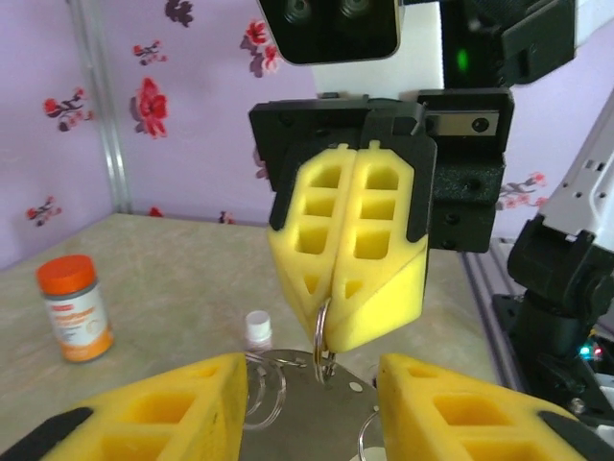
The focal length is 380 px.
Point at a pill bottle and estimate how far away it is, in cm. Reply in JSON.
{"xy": [67, 279], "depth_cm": 37.0}
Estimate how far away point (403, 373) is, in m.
0.078
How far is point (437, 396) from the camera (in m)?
0.070
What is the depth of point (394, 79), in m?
0.148
